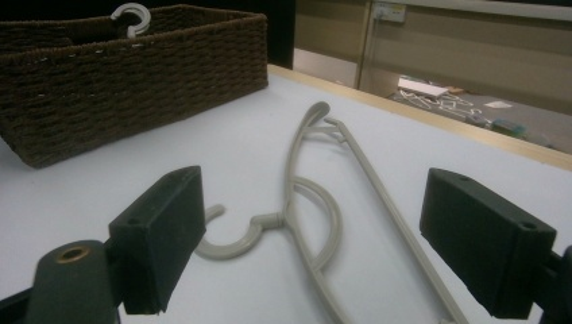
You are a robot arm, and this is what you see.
1. Determine whether pixel (177, 114) is positioned farther from the camera than pixel (408, 235). (yes/no)
yes
2. Tell me if pixel (501, 280) is nearer to the camera than 4.9 in. (yes/no)
yes
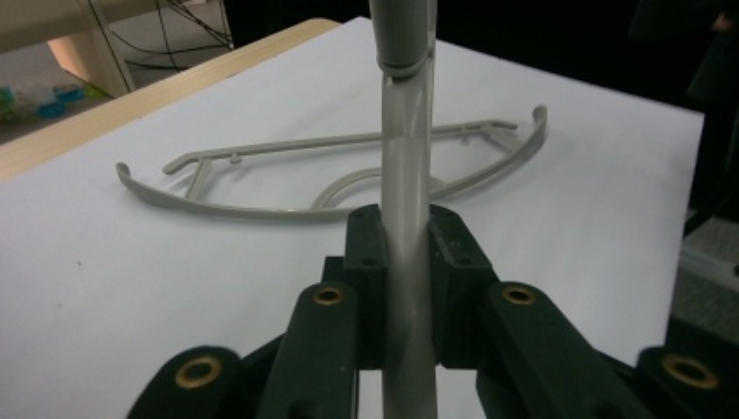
3. Determine whether pixel (549, 269) is positioned farther from the camera than pixel (337, 161). (yes/no)
no
4. Tell me if pixel (30, 290) is nearer to the camera than 6.4 in. (yes/no)
no
